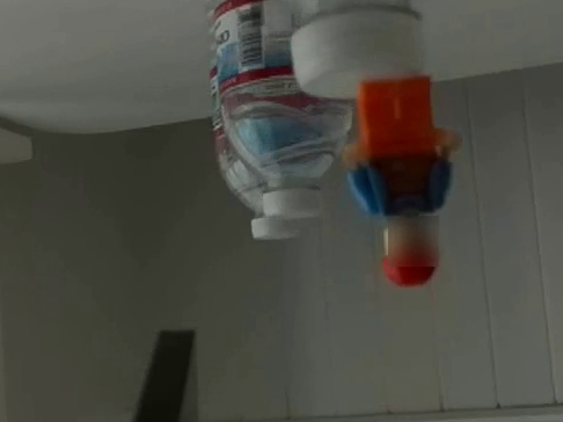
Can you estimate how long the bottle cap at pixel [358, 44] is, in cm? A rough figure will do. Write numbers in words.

Three centimetres

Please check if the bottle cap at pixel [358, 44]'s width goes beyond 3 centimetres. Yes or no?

No

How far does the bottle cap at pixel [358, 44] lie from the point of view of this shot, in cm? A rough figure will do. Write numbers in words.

Seventeen centimetres

